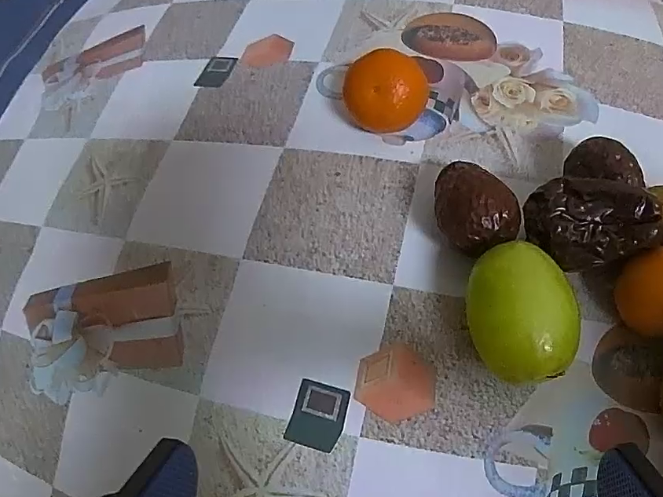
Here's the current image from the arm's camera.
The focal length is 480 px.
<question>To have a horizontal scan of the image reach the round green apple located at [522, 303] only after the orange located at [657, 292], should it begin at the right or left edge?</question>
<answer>right</answer>
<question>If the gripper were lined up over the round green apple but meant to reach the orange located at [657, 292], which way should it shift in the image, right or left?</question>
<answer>right</answer>
